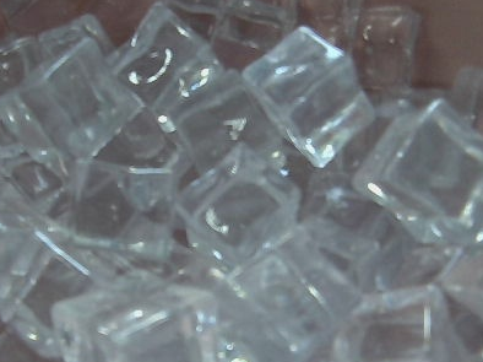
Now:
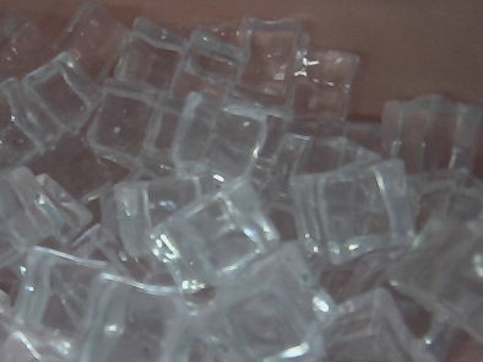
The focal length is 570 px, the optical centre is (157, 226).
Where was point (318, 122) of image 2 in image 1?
[376, 91]
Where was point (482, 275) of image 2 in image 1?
out of view
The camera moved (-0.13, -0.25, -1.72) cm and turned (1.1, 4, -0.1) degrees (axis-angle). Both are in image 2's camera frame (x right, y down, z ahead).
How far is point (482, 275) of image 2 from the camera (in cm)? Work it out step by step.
In image 1: out of view, so can't triangulate
Estimated depth ≈ 13.0 cm
